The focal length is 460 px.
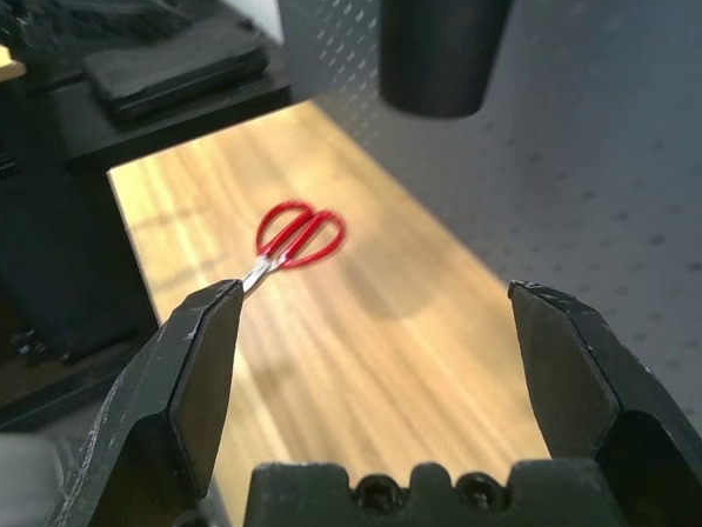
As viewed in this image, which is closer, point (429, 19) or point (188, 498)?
point (188, 498)

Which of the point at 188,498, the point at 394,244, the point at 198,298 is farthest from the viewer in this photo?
the point at 394,244

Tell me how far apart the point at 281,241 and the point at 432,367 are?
0.663 feet

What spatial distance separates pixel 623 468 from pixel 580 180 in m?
0.265

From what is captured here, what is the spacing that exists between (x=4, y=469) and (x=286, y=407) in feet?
0.711

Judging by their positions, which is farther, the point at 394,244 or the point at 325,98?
the point at 325,98

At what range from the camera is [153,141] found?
2.855 feet

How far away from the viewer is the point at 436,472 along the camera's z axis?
6.0cm

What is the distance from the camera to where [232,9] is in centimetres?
122.9

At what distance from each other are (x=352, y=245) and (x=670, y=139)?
0.288 meters

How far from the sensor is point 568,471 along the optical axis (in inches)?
2.36

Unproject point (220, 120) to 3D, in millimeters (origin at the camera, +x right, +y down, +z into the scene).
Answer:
(-259, -284, 922)

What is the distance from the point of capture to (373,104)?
0.511 m

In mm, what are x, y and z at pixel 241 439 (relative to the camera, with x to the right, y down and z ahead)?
(-81, 131, 344)

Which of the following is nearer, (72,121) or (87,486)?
(87,486)

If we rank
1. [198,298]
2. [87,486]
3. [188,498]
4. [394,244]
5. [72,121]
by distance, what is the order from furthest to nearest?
[72,121] > [394,244] > [198,298] > [188,498] > [87,486]

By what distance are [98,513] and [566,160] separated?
32.3 centimetres

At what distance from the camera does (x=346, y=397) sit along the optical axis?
365mm

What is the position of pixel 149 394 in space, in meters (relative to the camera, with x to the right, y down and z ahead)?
(-0.035, 0.023, 0.080)

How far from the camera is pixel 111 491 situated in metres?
0.066

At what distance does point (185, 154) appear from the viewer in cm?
60.3

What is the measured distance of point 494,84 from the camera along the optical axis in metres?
0.342

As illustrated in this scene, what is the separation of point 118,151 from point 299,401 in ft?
2.264
